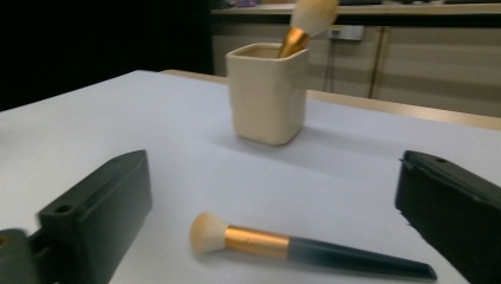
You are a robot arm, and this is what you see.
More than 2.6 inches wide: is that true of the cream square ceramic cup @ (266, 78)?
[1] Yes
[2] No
1
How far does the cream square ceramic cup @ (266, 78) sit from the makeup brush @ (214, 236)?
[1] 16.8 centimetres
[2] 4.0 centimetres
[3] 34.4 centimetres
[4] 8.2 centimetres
1
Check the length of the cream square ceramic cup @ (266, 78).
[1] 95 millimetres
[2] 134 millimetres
2
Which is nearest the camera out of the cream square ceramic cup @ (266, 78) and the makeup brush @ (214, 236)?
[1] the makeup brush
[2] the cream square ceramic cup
1
